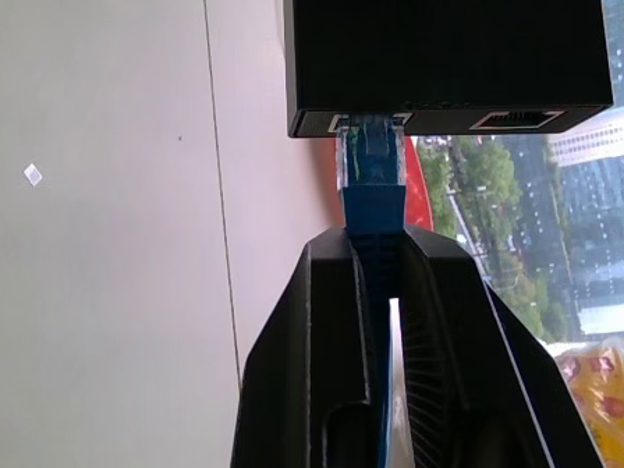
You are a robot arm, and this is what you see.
[request] Between point (x=177, y=145) and point (x=82, y=238), what's closest to the camera? Reply in plain English.
[reply] Of point (x=177, y=145) and point (x=82, y=238), the one in front from the camera's view is point (x=82, y=238).
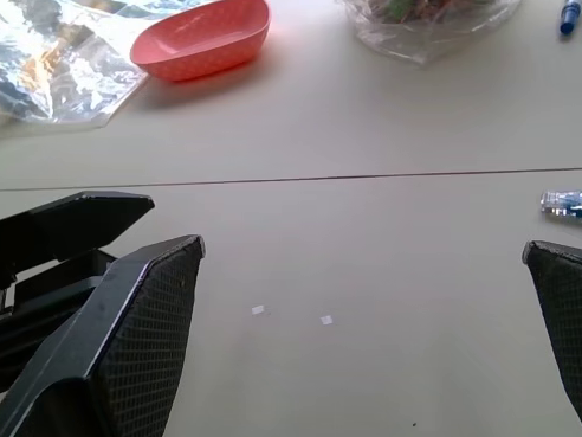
[request] Between point (x=240, y=45) and point (x=59, y=38), what's closest to the camera? Reply in plain English.
[reply] Of point (x=240, y=45) and point (x=59, y=38), the one in front from the camera's view is point (x=240, y=45).
